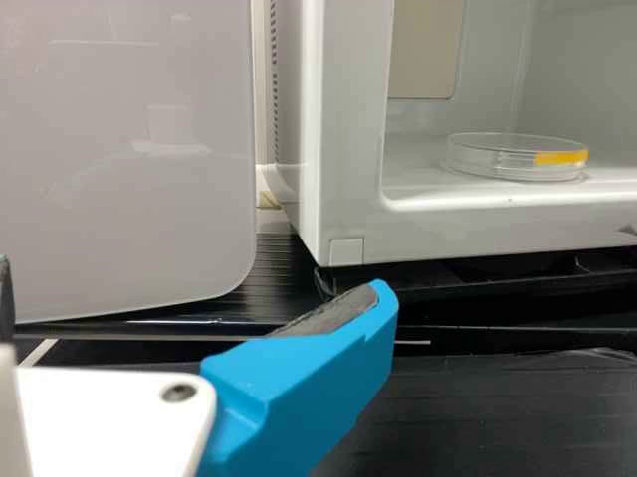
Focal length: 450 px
| the petri dish near 517,158 to the spot at 238,191 straight line | 0.17 m. |
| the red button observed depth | Red button not visible. |
